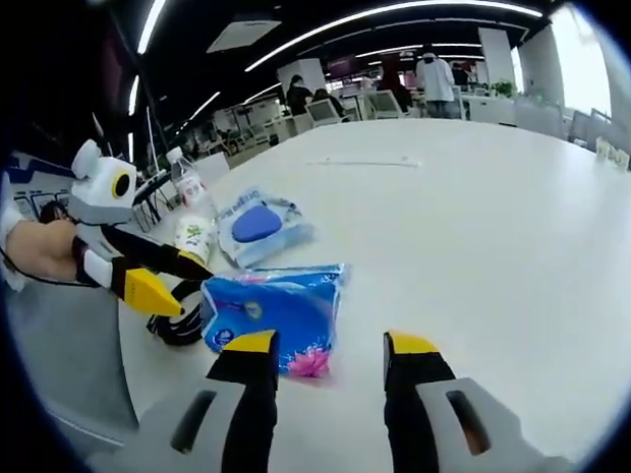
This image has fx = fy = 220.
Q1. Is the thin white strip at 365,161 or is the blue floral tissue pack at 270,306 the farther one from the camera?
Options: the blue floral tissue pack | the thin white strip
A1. the thin white strip

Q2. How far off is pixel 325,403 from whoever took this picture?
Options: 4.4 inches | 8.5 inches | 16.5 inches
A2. 4.4 inches

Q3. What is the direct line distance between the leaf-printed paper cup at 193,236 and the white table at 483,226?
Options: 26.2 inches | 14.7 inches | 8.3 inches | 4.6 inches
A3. 14.7 inches

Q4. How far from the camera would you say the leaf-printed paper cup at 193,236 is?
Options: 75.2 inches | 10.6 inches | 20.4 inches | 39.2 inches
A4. 10.6 inches

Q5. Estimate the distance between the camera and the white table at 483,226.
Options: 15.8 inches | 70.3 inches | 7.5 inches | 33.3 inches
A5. 7.5 inches

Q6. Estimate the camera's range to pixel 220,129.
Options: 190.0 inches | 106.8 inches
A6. 190.0 inches

